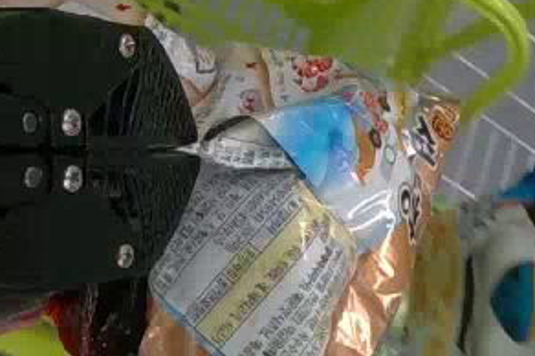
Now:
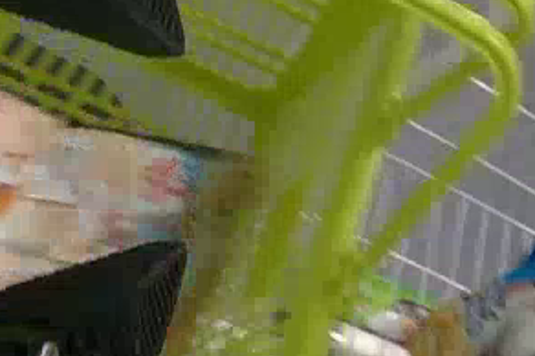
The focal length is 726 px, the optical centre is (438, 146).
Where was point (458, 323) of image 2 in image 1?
[455, 229]
